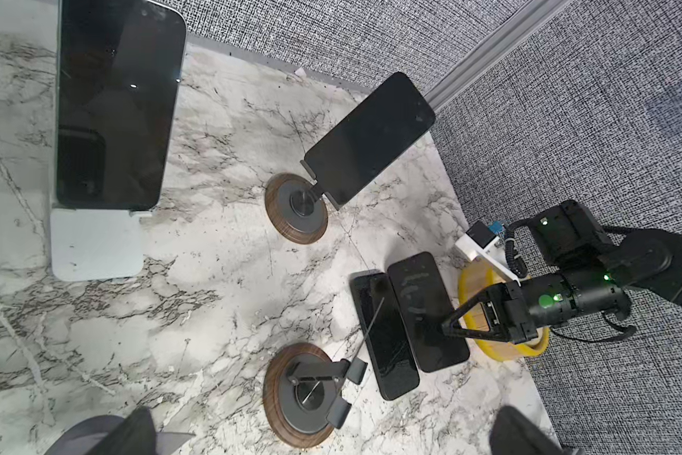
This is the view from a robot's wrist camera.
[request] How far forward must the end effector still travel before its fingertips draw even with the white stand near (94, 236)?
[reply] 20.0cm.
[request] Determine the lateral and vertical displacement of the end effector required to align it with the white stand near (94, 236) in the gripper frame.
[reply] Left by 18.9cm; down by 5.6cm.
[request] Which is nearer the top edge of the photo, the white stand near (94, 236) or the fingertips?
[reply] The white stand near (94, 236).
